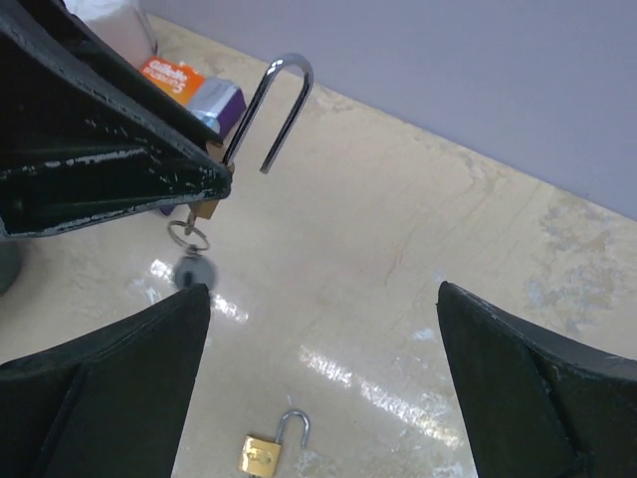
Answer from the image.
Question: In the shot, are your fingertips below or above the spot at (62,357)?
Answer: above

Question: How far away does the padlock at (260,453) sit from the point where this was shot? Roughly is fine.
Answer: about 0.38 metres

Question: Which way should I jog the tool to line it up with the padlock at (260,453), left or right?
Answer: left

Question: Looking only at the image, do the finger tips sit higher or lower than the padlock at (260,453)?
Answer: higher

